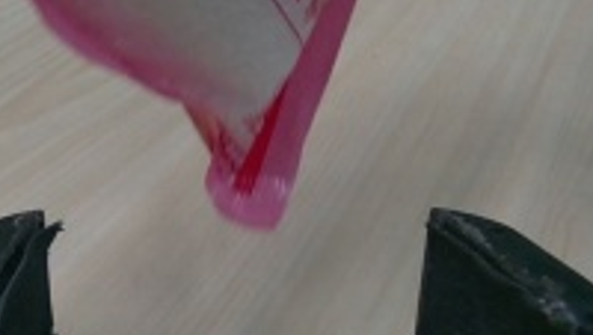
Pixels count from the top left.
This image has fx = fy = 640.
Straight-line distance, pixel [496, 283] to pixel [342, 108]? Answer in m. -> That's roughly 0.172 metres.
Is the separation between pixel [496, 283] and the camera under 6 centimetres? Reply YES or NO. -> NO
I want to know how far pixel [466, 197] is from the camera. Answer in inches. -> About 8.7 inches.
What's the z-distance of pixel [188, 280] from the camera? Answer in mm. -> I'd estimate 171 millimetres.
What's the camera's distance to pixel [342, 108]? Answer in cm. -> Estimated at 25.1 centimetres.
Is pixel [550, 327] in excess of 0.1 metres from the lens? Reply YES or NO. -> NO
